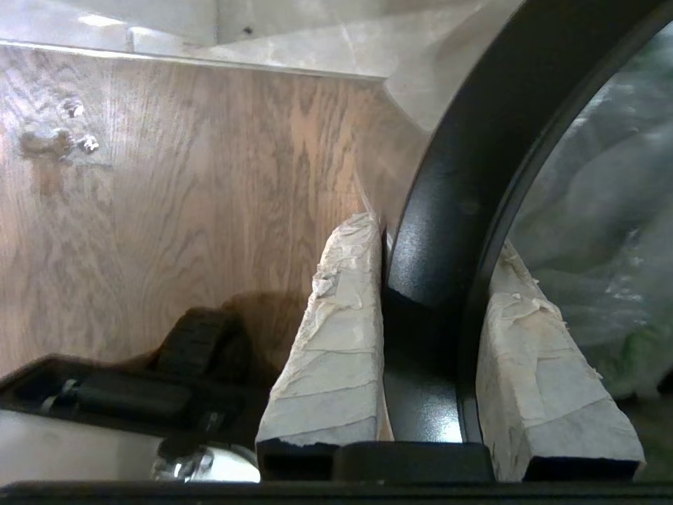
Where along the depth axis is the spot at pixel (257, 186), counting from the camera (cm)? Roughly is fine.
56 centimeters.
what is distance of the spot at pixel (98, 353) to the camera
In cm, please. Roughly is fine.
68 centimeters.
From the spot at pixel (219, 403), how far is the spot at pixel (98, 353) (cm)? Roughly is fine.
35 centimeters.
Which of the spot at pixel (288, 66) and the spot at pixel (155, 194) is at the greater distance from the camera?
The spot at pixel (155, 194).
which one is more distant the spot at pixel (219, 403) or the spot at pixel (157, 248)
The spot at pixel (157, 248).
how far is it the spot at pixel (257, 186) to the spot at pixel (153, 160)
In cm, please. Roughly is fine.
13 centimeters.
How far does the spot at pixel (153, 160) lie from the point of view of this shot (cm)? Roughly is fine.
58 centimeters.
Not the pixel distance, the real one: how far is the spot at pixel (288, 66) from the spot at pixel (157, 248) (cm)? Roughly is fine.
29 centimeters.
